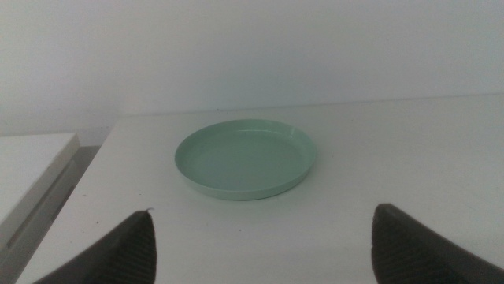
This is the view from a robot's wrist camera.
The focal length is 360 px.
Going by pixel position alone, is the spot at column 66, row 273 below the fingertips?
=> yes
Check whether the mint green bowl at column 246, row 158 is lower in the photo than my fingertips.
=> no
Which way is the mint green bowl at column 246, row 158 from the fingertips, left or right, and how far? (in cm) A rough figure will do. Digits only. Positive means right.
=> -1
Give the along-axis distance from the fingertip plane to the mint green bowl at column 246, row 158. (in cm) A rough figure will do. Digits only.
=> 34
